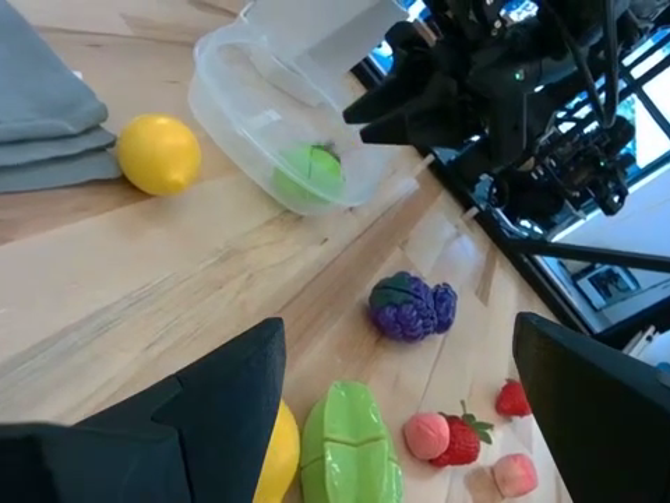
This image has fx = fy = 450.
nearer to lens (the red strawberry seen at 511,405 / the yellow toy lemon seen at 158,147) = The yellow toy lemon.
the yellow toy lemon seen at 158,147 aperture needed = 4 centimeters.
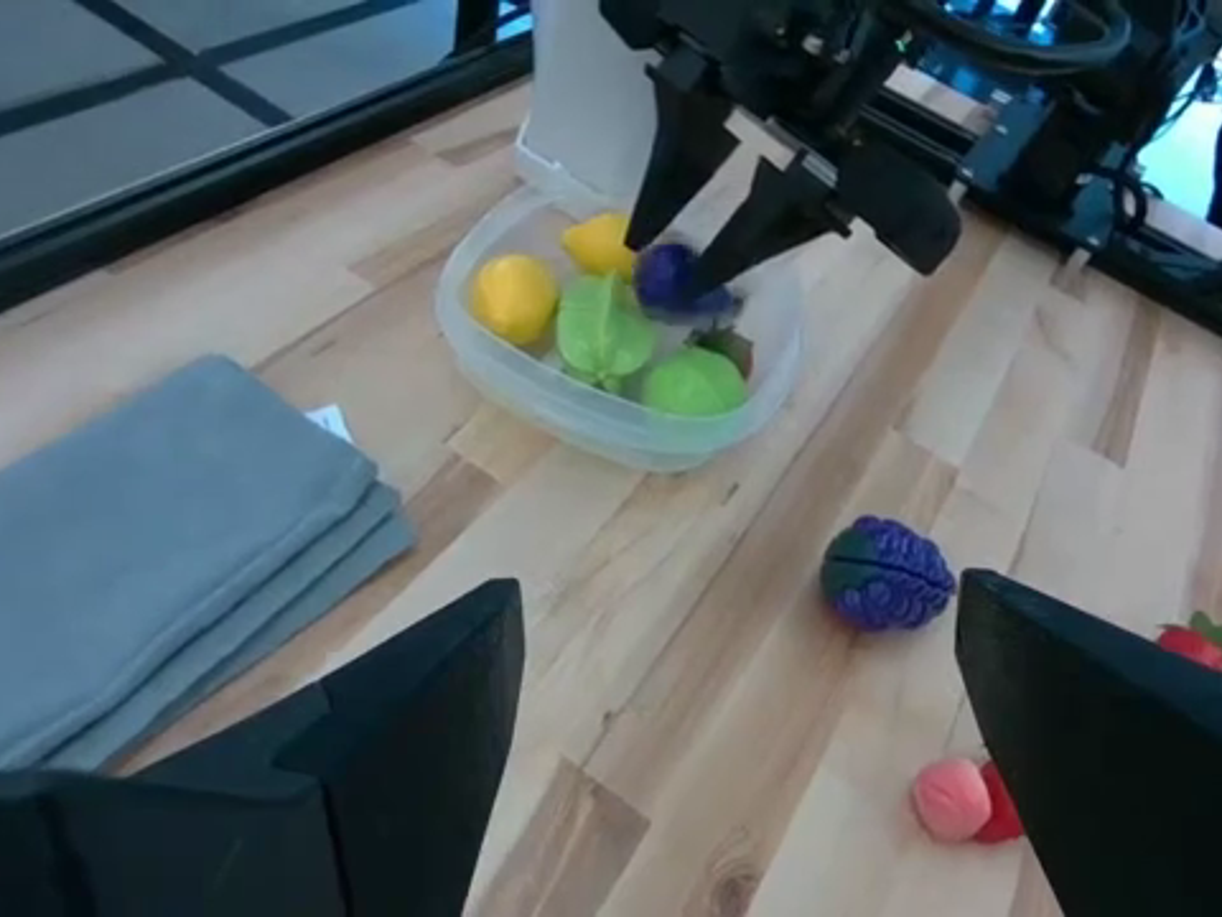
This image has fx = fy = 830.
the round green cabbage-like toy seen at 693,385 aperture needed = 5 centimeters.
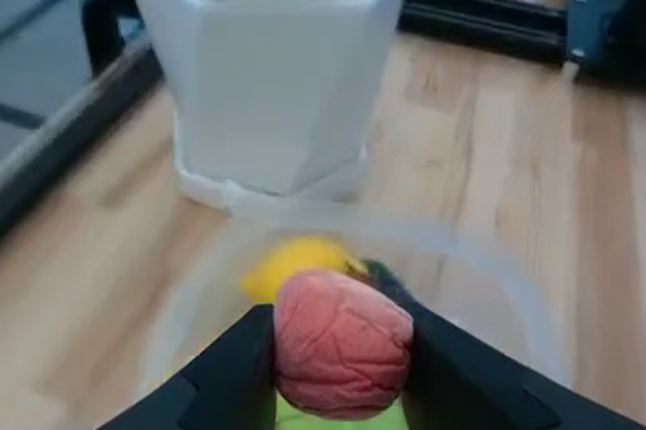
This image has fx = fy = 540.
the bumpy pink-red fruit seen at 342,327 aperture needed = 2 centimeters.
